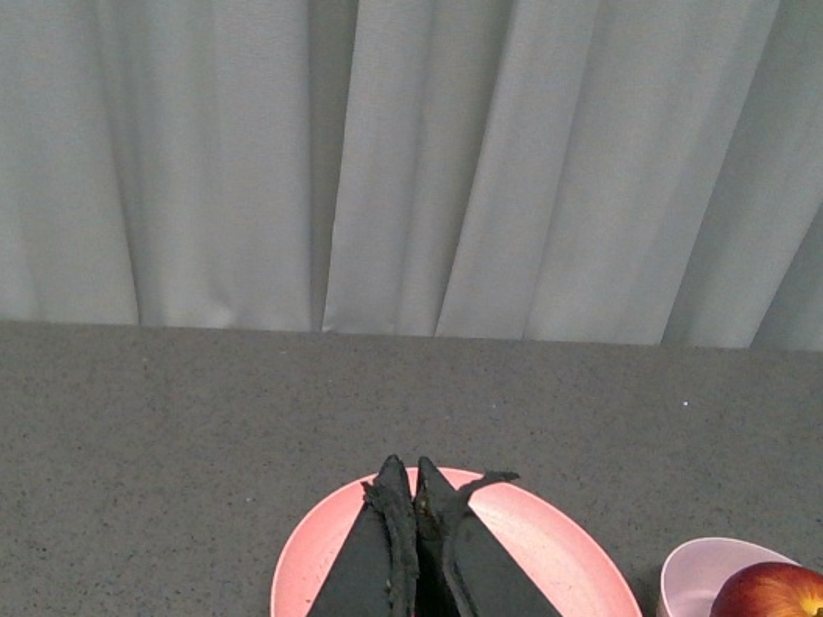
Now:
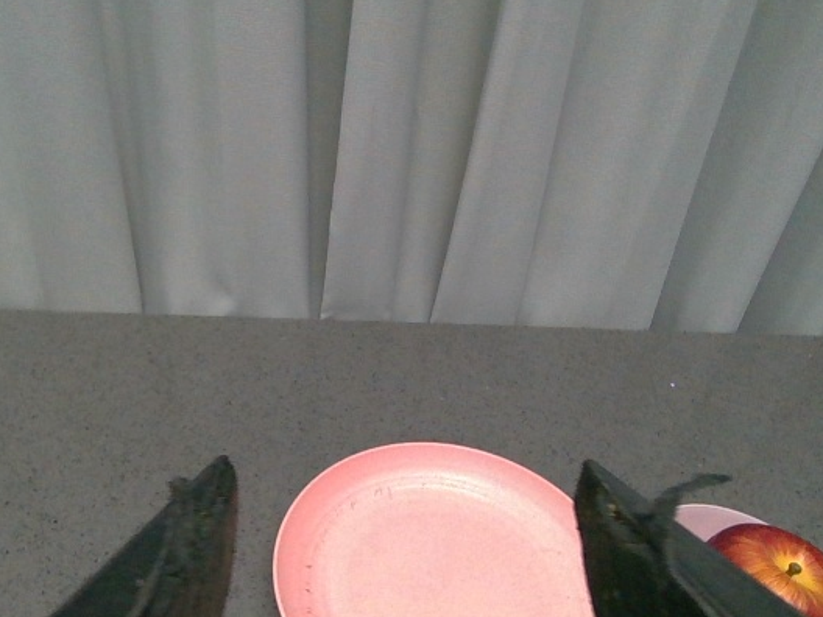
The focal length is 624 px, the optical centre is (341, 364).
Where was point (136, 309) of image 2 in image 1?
[132, 321]
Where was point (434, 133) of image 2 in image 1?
[441, 142]
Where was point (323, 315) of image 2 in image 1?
[325, 328]
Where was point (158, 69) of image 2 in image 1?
[156, 75]
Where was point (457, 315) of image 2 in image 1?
[463, 329]
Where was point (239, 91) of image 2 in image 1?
[239, 98]
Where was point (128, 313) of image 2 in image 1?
[124, 325]
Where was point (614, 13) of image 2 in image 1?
[630, 20]
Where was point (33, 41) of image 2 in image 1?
[26, 45]
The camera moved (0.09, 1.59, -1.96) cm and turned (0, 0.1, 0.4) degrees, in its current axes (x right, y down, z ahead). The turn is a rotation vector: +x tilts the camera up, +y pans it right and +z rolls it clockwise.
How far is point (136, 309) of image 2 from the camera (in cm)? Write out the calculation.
Same point in image 1: (132, 321)
Lens distortion: small
Without the rotation = (132, 321) rotated by (0, -0.1, -0.4) degrees = (130, 322)
Shift in y = 322 − 309 = 13 px
Pixels from centre = 322 − 364 = -42 px
Depth = (focal length × move down − pixels from centre × move ahead) / shift = (624 × 1.59 − (-42) × (-1.96)) / 13 = (992.16 − 82.32) / 13 = 909.84 / 13 = 70.0 cm
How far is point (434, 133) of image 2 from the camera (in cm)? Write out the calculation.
Same point in image 1: (441, 142)
Lens distortion: small
Without the rotation = (441, 142) rotated by (0, -0.1, -0.4) degrees = (438, 141)
Shift in y = 141 − 133 = 8 px, too small to triangulate
Depth by eye ≈ 60.4 cm
